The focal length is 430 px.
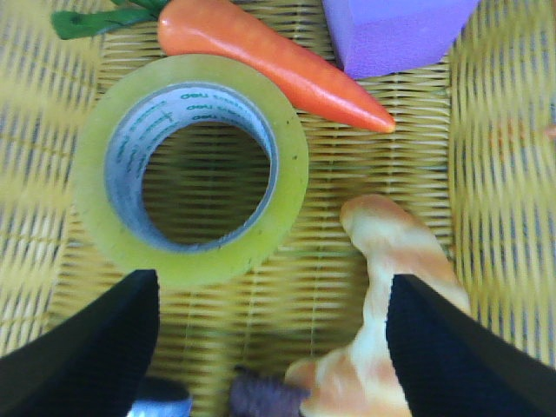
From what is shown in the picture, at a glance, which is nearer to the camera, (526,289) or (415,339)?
(415,339)

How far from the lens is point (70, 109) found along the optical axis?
0.24m

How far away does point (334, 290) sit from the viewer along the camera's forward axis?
236 millimetres

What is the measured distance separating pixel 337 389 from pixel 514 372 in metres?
0.14

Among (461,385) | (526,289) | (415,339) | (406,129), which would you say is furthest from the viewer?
(406,129)

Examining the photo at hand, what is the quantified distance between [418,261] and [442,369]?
122mm

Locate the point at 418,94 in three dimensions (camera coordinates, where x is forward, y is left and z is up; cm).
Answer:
(25.8, -8.6, 6.2)

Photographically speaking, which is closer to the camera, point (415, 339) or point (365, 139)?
point (415, 339)

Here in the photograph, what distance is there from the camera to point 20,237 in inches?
8.53

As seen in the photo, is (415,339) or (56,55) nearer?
(415,339)

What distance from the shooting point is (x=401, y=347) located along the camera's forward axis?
0.11 metres

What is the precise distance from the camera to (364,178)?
0.814 ft

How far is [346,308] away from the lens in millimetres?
232

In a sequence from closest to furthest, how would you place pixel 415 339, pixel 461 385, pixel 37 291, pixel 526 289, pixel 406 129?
pixel 461 385 → pixel 415 339 → pixel 526 289 → pixel 37 291 → pixel 406 129

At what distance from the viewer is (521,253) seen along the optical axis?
0.668 ft

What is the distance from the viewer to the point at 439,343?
0.09m

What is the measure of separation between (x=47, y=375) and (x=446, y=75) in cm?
25.9

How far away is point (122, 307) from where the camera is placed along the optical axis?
9.0cm

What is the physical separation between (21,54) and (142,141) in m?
0.07

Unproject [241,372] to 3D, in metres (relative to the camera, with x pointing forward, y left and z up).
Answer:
(0.206, 0.016, -0.083)

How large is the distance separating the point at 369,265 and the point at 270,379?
0.07 metres

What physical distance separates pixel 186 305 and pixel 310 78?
14.3 cm

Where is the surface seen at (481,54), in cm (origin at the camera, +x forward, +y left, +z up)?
(24.2, -11.6, 8.1)
